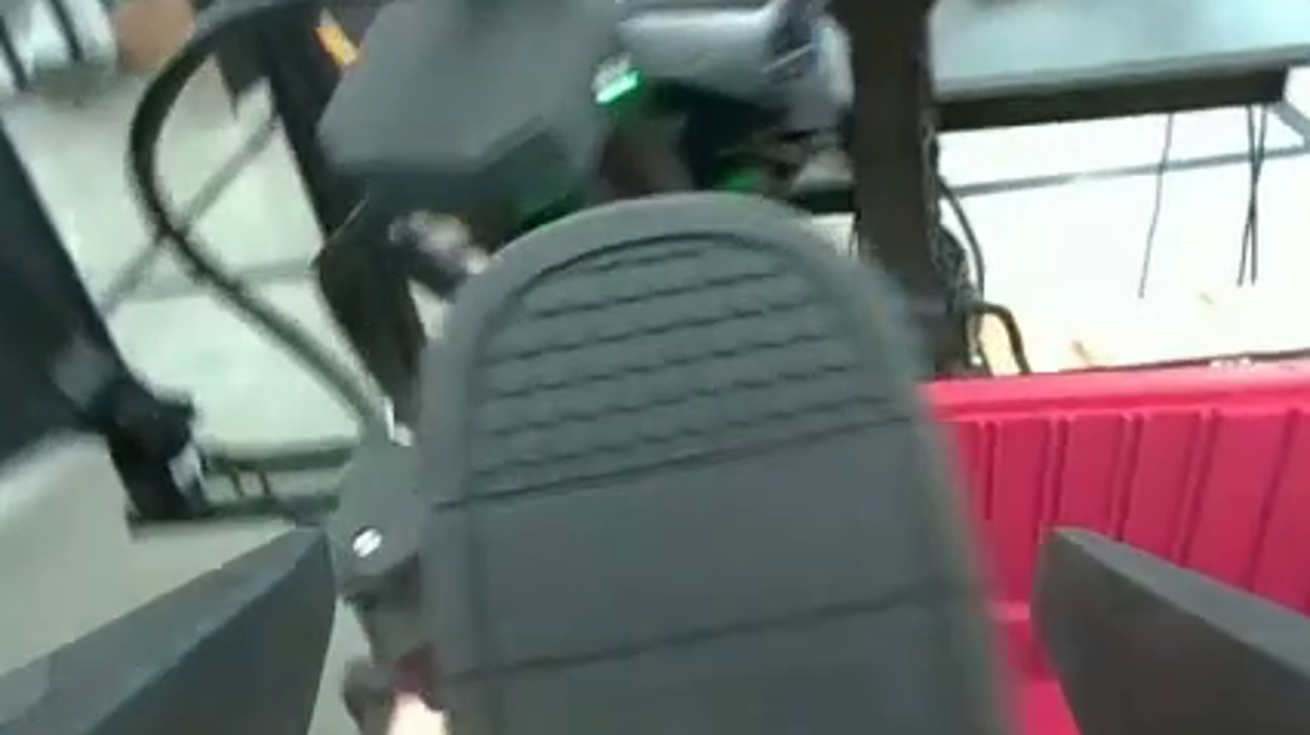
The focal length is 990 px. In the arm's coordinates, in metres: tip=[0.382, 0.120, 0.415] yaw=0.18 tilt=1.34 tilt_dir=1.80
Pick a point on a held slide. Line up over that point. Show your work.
Held slide: at (693, 573)
Going straight down, the gripper lands at: (702, 555)
Offset right in the picture ~ 0.000 m
Offset up in the picture ~ -0.014 m
Picture right, in the arm's axes = (cos(yaw), sin(yaw)) = (cos(0.18), sin(0.18)) = (0.984, 0.179)
Picture up, in the arm's axes = (-sin(yaw), cos(yaw)) = (-0.179, 0.984)
Move = offset right * picture right + offset up * picture up = 0.000 * (0.984, 0.179) + (-0.014) * (-0.179, 0.984) = (0.003, -0.014) m
Target = tip + move = (0.382, 0.120) + (0.003, -0.014) = (0.385, 0.106) m
Distance to move = sqrt(0.003**2 + (-0.014)**2) = 0.014 m
Lined up before the move (within 0.02 m)? 0.014 < 0.02, so yes
